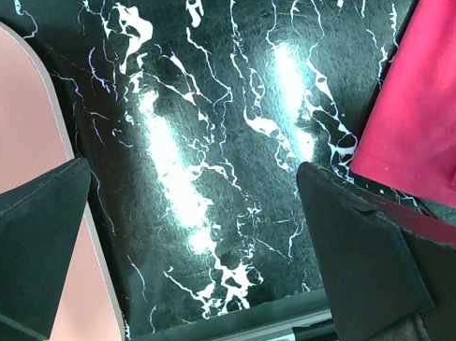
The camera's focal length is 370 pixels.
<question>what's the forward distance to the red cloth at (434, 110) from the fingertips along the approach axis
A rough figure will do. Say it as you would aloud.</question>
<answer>thirteen centimetres</answer>
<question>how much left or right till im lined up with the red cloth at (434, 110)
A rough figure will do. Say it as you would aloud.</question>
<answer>right by twenty-one centimetres</answer>
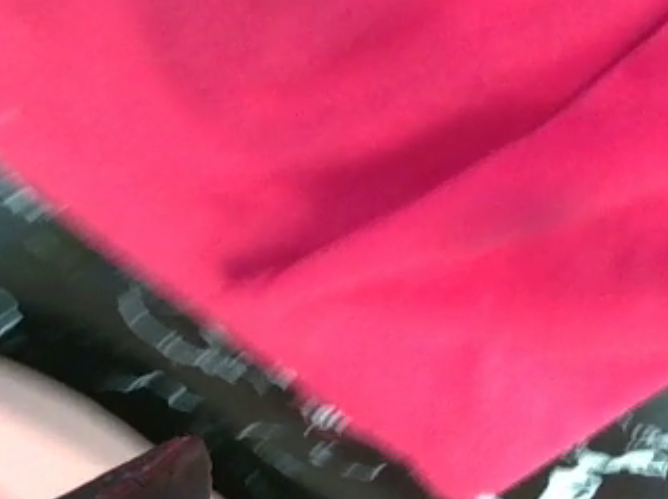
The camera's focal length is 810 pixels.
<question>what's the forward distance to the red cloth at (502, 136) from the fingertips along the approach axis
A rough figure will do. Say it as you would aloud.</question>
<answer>six centimetres</answer>
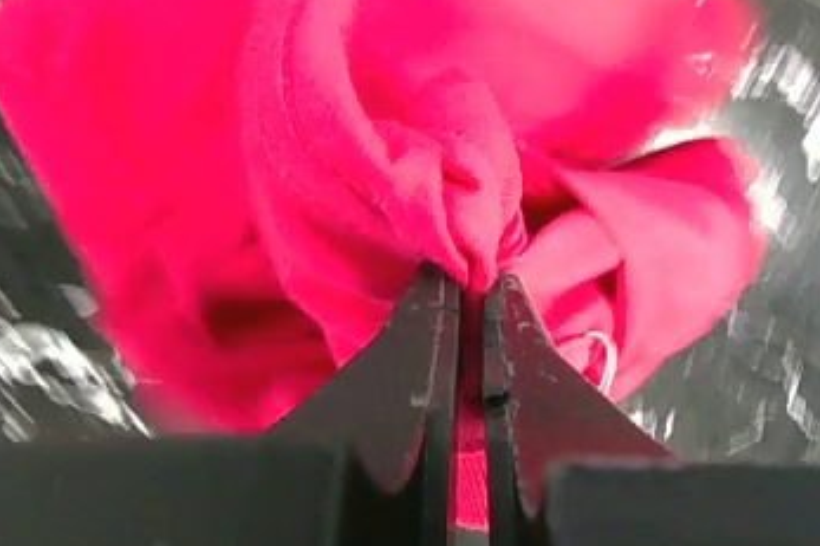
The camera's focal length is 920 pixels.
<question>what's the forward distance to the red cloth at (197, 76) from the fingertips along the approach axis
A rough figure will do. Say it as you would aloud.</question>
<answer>five centimetres</answer>
